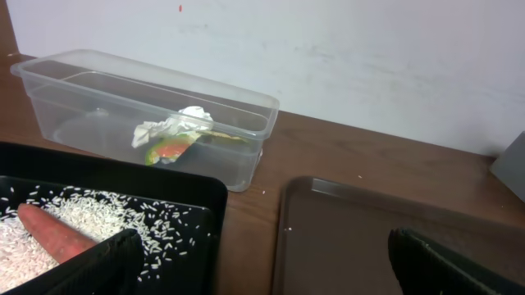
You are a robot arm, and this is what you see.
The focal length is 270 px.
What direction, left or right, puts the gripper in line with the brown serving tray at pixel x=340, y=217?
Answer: right
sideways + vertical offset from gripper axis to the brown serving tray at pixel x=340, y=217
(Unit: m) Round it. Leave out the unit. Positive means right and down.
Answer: 0.10, 0.17
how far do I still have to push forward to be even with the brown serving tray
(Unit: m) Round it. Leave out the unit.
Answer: 0.21
